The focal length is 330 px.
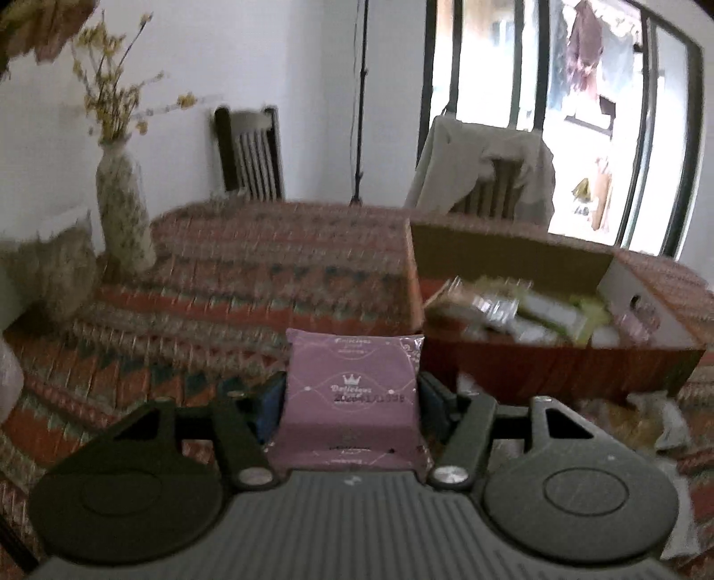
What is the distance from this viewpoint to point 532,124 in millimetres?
1676

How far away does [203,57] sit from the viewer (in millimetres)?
590

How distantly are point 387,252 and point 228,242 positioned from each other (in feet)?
0.812

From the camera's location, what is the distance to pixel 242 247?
0.481m

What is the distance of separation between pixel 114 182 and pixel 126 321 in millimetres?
183

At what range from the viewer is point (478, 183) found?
44.54 inches

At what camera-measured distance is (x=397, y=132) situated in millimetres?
1732

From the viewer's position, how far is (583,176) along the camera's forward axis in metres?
3.022

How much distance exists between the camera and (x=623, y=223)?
186.6 cm

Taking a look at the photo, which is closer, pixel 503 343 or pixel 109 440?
pixel 109 440

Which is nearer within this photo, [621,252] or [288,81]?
[621,252]

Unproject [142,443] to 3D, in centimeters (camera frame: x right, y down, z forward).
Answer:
(-5.0, 3.4, 6.2)

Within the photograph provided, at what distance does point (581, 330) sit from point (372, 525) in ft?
1.106

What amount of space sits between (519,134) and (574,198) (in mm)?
2964

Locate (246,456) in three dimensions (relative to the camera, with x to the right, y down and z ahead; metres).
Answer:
(-0.024, 0.036, 0.066)

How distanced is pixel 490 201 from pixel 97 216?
1210 mm

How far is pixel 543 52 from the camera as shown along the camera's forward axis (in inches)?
55.08

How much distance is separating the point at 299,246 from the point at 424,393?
0.394 meters

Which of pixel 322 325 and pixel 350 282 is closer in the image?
pixel 322 325

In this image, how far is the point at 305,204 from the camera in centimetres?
68.0

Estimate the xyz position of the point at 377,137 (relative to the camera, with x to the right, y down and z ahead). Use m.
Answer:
(0.130, -0.902, 1.730)

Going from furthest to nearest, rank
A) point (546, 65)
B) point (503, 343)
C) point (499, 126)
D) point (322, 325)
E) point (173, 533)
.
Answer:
point (546, 65) → point (499, 126) → point (322, 325) → point (503, 343) → point (173, 533)

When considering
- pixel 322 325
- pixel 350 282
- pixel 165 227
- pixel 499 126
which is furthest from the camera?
pixel 499 126
